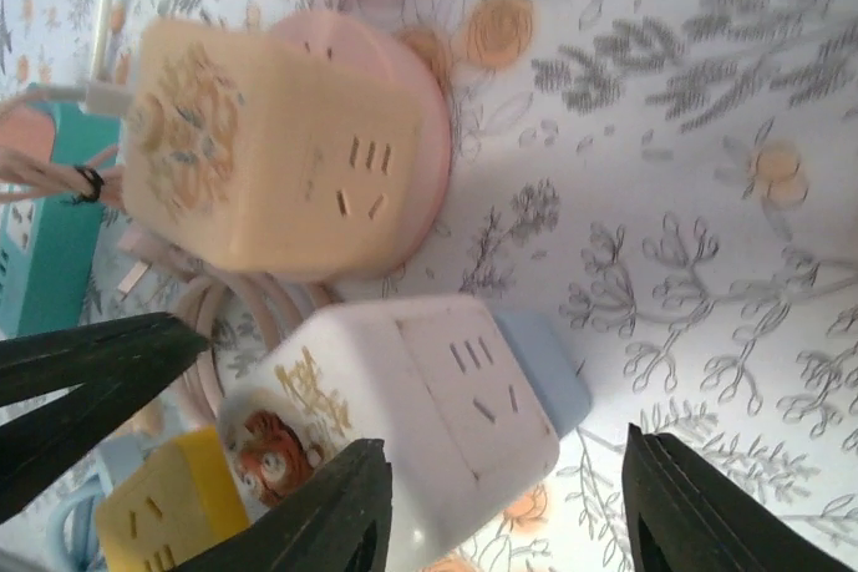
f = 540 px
[request] If I wanted my jaws lined up with the teal power strip located at x=47, y=232, how far would I slide sideways?
[reply] 283 mm left.
[request] How much approach distance remains between the fingertips and the teal power strip located at x=47, y=232?
[reply] 219 mm.
